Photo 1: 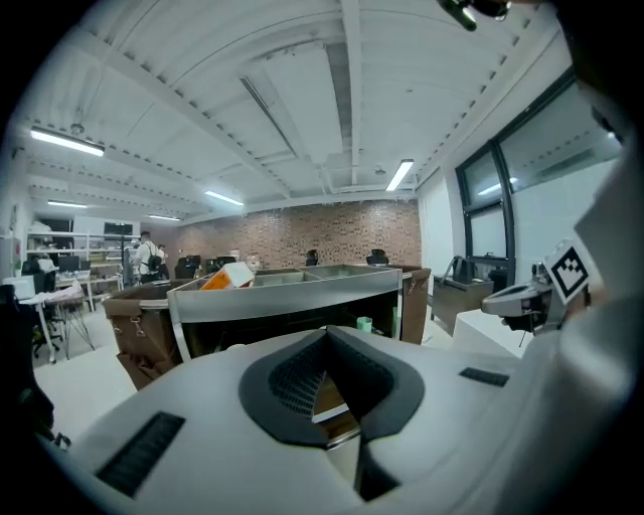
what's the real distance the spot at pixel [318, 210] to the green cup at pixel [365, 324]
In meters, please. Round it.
3.7
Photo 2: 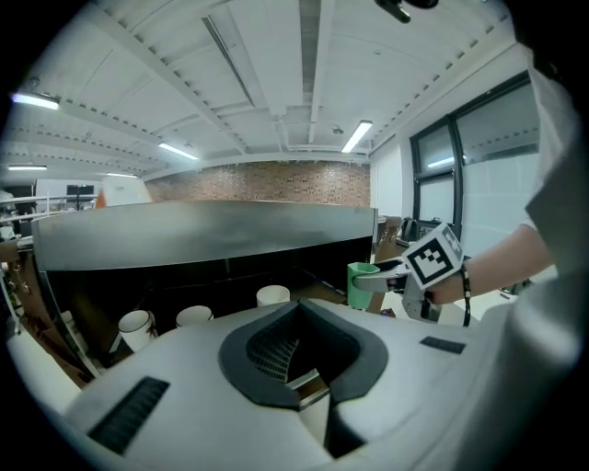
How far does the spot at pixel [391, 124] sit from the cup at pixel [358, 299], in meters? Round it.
3.4
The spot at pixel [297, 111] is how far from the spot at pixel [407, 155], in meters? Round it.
2.2
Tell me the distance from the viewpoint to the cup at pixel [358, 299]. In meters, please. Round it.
0.3
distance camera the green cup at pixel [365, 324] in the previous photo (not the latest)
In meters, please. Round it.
0.6
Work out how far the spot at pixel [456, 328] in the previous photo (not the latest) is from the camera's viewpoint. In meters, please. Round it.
1.1
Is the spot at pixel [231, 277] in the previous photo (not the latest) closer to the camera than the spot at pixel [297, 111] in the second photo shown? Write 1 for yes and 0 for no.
1
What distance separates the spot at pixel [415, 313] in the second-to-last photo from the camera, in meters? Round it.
0.7
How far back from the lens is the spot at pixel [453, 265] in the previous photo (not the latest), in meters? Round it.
1.8
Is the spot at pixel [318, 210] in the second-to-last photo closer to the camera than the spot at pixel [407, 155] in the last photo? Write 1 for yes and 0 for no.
0
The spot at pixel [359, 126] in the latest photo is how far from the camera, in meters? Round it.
1.8
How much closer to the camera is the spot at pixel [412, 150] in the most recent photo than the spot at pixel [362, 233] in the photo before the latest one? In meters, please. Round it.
1.8
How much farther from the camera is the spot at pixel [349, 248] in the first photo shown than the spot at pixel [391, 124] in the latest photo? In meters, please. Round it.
1.9
